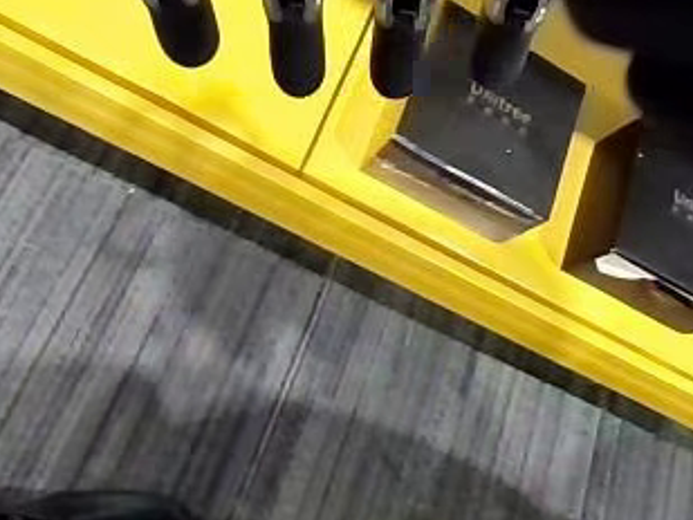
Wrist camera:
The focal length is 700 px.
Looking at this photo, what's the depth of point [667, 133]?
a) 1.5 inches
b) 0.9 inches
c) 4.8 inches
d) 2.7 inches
d)

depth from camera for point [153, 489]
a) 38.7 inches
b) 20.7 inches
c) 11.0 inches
b)

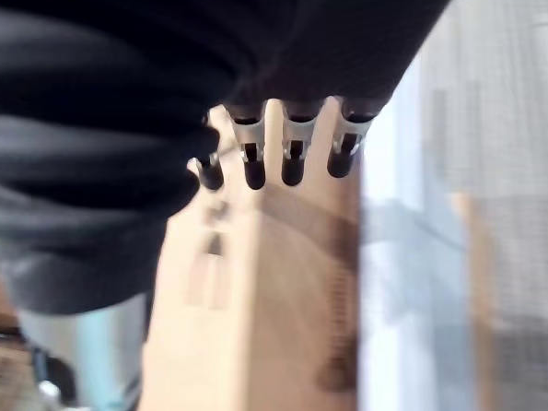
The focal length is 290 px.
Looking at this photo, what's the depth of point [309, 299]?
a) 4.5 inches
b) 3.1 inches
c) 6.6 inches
c)

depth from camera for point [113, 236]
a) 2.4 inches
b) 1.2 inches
a)

